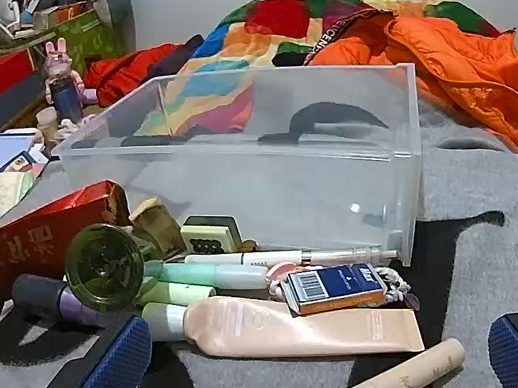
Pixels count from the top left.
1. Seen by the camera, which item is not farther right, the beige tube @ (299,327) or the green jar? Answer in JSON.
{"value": "the green jar"}
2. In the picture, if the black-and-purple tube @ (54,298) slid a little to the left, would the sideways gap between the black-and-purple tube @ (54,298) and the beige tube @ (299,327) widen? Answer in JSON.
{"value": "yes"}
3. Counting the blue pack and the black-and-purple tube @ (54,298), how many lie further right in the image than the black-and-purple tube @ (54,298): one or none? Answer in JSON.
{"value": "one"}
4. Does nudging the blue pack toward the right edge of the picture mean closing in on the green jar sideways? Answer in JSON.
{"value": "no"}
